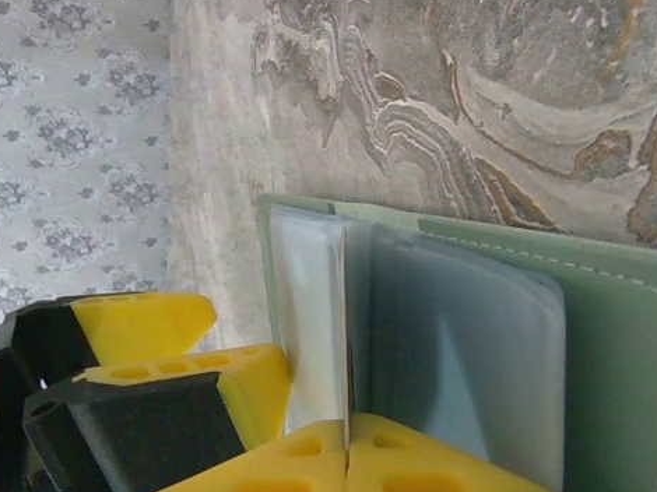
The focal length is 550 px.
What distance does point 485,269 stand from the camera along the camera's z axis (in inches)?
3.55

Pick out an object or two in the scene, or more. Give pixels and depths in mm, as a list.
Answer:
- marble table (522, 70): 89 mm
- card holder (652, 348): 66 mm

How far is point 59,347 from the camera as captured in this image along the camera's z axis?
23.8 centimetres

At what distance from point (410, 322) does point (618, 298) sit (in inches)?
1.95

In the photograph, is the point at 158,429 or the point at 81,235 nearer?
the point at 158,429

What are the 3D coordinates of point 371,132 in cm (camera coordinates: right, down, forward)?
(1.1, -2.9, 14.0)

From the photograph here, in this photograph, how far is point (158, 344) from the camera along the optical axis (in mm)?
256

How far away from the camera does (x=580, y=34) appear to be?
78 millimetres

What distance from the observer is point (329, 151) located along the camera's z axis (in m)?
0.165

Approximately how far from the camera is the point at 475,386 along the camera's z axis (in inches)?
3.74

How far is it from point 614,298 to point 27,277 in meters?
0.630

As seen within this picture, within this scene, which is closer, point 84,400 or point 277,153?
point 84,400

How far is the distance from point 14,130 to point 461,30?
0.546 meters

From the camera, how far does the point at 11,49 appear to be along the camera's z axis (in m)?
0.506

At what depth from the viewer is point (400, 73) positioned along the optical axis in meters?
0.125

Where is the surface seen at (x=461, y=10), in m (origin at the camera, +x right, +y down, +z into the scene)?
(0.026, -0.045, 0.103)

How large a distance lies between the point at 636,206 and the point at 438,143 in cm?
4.8

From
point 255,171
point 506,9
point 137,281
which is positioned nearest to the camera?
point 506,9
